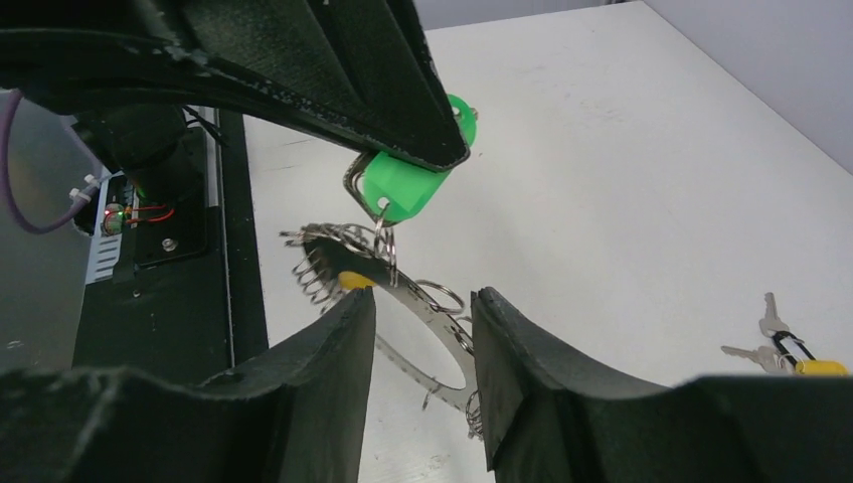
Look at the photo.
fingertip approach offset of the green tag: 26 mm
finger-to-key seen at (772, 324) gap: 422 mm
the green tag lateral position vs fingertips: Left by 7 mm
